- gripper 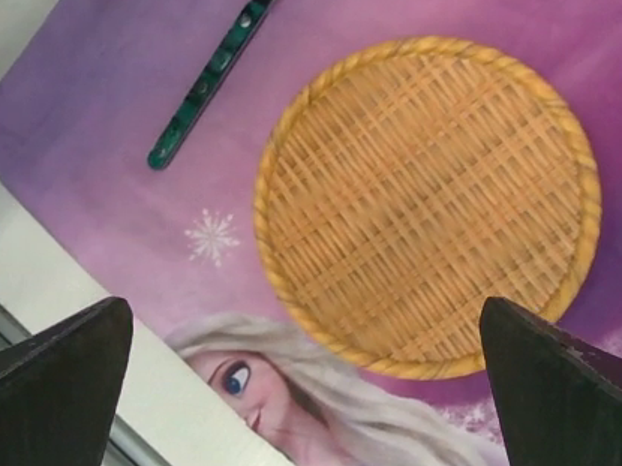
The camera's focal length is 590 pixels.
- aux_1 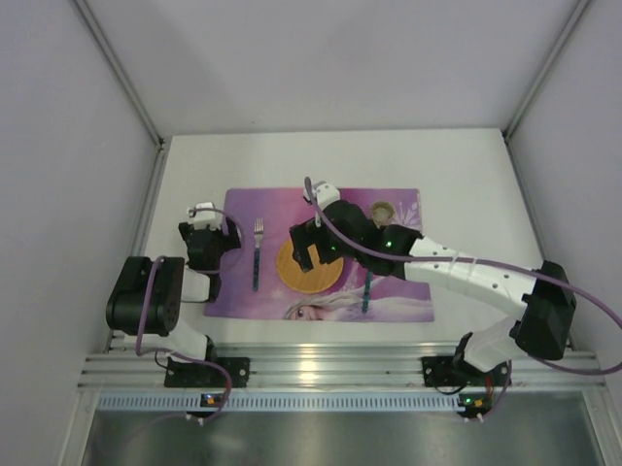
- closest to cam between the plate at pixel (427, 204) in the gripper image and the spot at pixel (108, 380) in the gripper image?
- The spot at pixel (108, 380) in the gripper image.
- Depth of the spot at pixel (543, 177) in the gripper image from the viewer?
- 29.7 centimetres.
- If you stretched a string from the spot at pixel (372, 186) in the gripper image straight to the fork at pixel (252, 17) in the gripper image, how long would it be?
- 12.5 centimetres.
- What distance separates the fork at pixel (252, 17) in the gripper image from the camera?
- 34.6 centimetres.
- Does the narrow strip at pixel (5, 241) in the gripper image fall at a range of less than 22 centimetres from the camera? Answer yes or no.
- No.
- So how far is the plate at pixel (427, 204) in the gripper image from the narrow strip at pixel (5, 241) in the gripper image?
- 27.1 centimetres.
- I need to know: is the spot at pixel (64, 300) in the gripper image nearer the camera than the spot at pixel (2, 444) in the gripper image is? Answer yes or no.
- No.
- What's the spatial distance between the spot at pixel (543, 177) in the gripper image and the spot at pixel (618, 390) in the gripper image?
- 22.6 centimetres.
